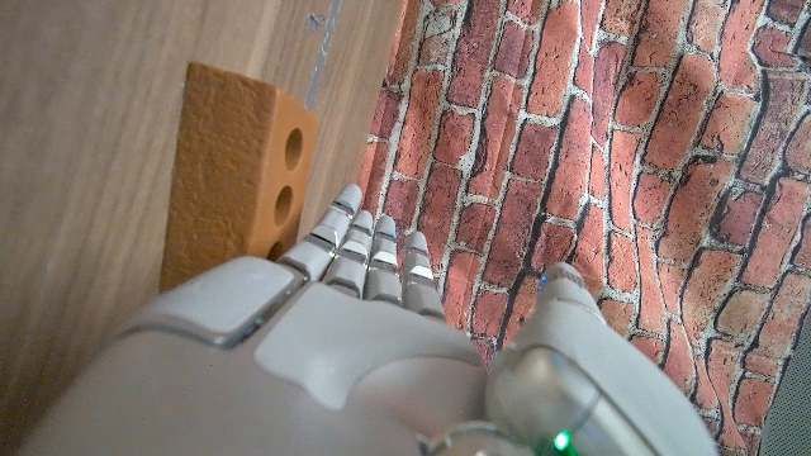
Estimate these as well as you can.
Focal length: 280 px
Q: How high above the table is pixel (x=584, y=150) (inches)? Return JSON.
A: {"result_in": 14.3}
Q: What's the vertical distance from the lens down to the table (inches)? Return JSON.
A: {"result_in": 4.1}
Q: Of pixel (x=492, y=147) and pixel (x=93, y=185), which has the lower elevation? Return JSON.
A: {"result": "pixel (x=93, y=185)"}
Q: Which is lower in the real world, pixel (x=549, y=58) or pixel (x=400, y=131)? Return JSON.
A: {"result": "pixel (x=400, y=131)"}
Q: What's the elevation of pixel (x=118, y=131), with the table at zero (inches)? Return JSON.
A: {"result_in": 0.0}
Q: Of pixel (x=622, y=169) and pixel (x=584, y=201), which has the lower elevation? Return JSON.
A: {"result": "pixel (x=584, y=201)"}
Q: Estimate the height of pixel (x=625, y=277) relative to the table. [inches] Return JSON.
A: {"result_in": 19.3}
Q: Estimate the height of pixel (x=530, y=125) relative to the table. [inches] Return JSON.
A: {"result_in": 10.4}
